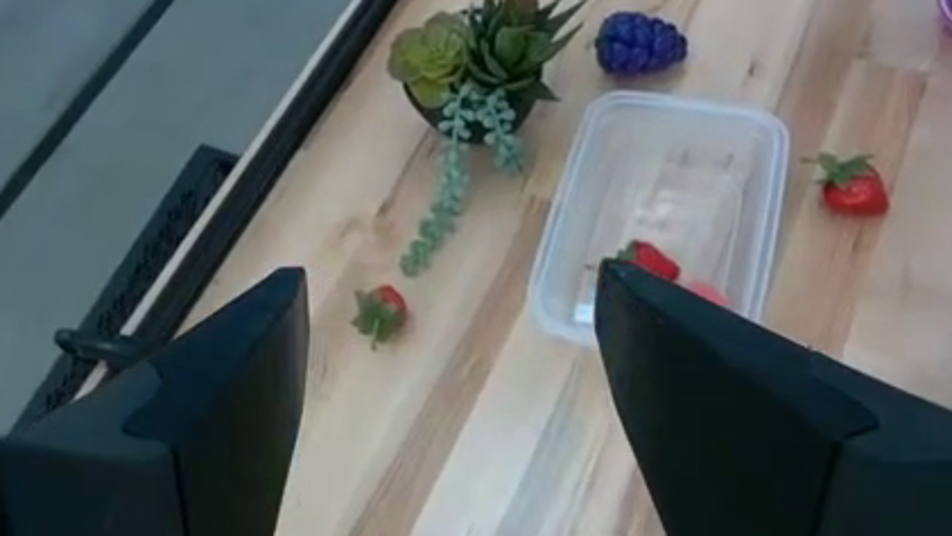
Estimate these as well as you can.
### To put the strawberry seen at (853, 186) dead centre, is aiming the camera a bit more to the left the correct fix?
No.

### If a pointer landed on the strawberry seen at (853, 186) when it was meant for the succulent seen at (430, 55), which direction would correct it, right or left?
Left.

